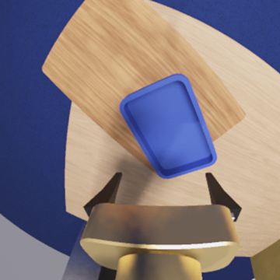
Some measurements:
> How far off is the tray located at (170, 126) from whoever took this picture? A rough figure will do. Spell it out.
Twenty-eight centimetres
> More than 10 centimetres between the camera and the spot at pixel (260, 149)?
Yes
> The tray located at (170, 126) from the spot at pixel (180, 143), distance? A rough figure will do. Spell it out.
Four centimetres
